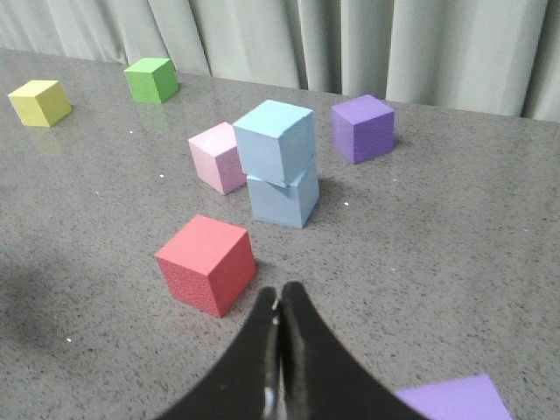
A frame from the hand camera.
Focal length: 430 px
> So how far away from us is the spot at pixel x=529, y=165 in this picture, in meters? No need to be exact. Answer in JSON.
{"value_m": 0.52}
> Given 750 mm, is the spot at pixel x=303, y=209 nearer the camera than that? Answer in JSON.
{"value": true}
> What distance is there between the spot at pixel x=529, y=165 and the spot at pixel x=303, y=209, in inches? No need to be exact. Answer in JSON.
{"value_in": 11}
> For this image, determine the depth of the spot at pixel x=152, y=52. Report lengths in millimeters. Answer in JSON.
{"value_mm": 899}
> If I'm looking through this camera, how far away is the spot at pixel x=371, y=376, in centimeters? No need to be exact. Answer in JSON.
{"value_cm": 7}
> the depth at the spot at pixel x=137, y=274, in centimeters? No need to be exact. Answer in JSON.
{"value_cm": 46}
